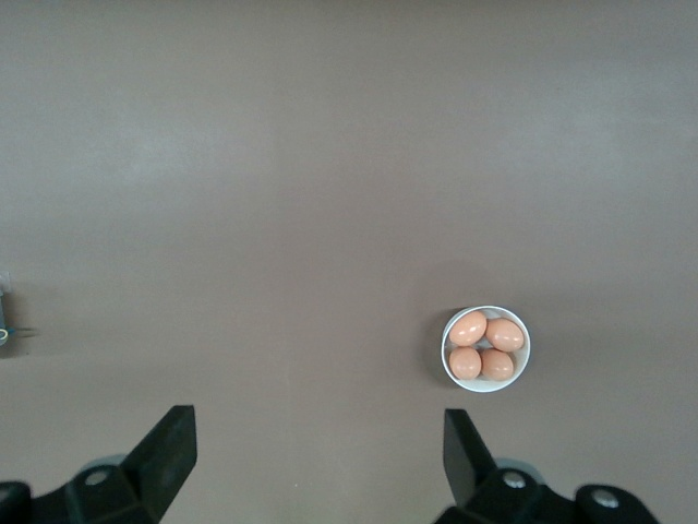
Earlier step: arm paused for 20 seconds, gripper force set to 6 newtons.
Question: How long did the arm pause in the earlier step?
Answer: 20 seconds

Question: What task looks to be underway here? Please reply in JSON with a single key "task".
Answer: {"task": "unclear, possibly handling the bowl of eggs or the eggs in it"}

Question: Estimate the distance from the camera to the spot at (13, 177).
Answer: 55.9cm.

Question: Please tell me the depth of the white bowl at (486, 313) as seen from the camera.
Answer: 59.2cm.

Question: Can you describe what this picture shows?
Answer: Two black gripper fingers reach in from the bottom over a plain greyish surface, where a small white bowl holds four brown eggs, with part of another object just visible at the left edge.

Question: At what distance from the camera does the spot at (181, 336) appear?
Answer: 59.5cm.

